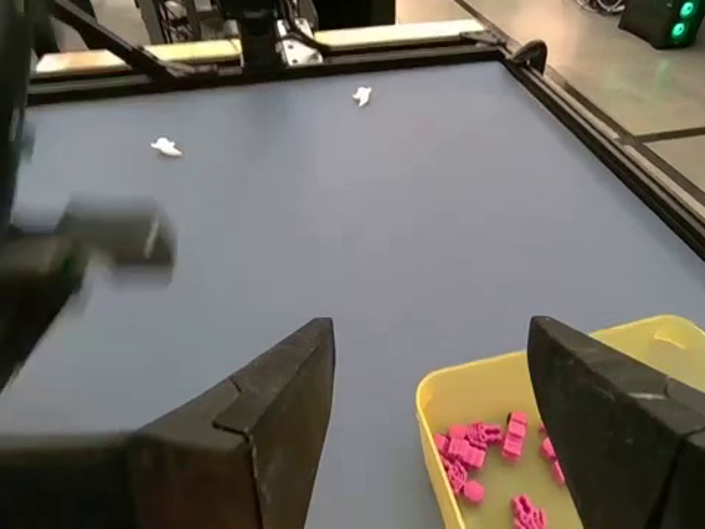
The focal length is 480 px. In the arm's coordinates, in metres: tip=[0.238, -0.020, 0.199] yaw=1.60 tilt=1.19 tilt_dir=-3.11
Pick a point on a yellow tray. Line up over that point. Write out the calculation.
Yellow tray: pixel (510, 500)
Going straight down, the gripper lands: below the image
Error right in the image ≈ 0.060 m
Error up in the image ≈ 0.045 m
Image right, in the arm's axes = (cos(yaw), sin(yaw)) = (cos(1.60), sin(1.60)) = (-0.029, 1.000)
Image up, in the arm's axes = (-sin(yaw), cos(yaw)) = (-1.000, -0.029)
Move = error right · image right + error up · image up = 0.060 · (-0.029, 1.000) + 0.045 · (-1.000, -0.029) = (-0.047, 0.059) m
Target = tip + move = (0.238, -0.020) + (-0.047, 0.059) = (0.191, 0.039) m
Distance to move = √((-0.047)² + 0.059²) = 0.075 m
Lined up before the move (within 0.02 m)? 0.075 ≥ 0.02, so no
